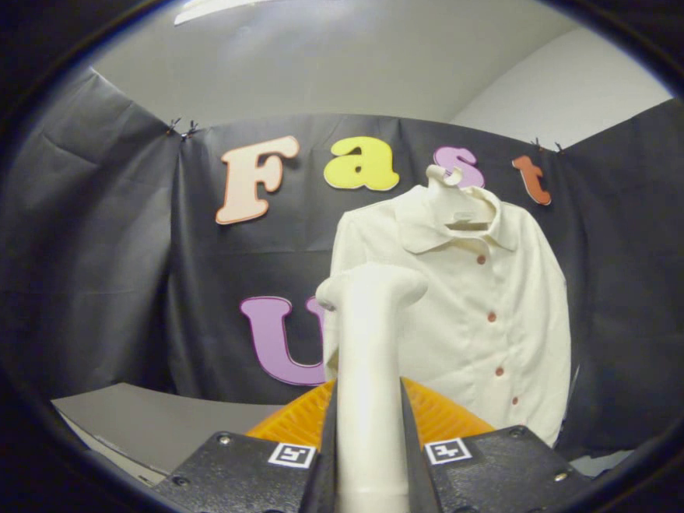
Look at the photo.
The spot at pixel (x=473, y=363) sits 29.3cm from the camera.
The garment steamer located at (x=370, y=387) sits 10.6cm from the camera.
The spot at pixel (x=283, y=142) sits 77.8cm from the camera.
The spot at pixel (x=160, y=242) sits 59.7cm from the camera.
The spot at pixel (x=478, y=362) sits 29.4cm from the camera.
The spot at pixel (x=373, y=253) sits 35.2cm from the camera.
